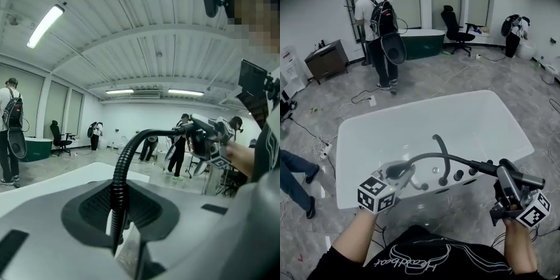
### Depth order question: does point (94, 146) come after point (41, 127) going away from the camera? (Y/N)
Y

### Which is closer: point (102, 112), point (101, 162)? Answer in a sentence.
Point (101, 162) is the nearer one.

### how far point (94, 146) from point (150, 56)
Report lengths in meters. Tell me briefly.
About 3.61 meters.

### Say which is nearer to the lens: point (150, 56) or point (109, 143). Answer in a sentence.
Point (150, 56) is closer to the camera.

